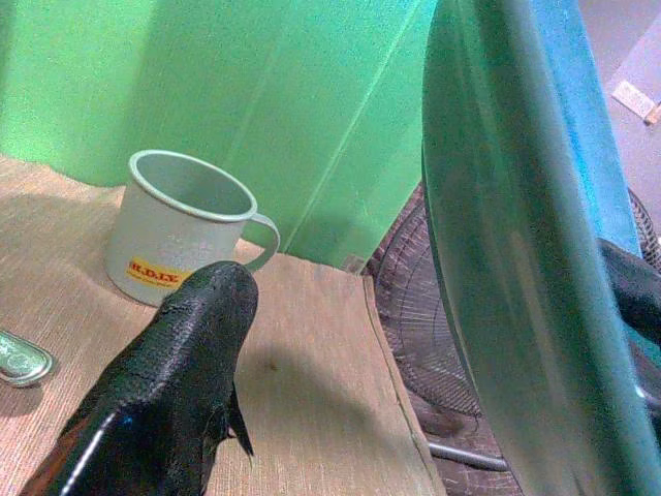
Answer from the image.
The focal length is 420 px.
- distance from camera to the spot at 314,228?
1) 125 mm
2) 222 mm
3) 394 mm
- 3
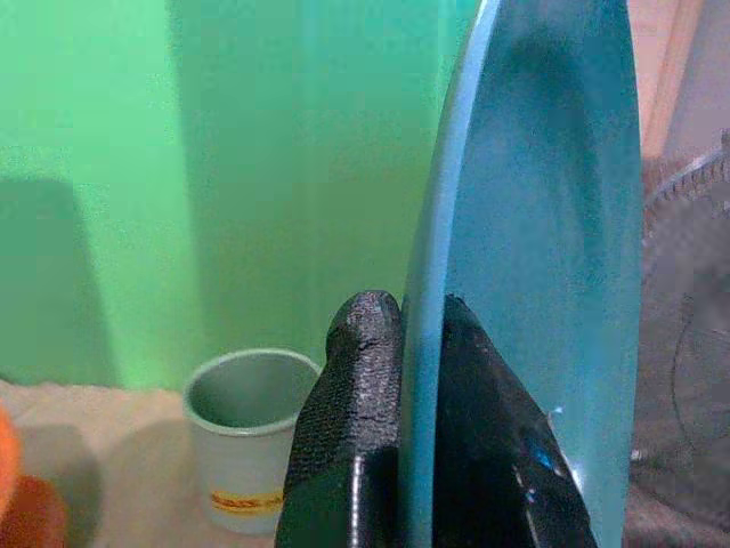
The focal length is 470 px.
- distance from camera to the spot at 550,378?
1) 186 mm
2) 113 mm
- 1
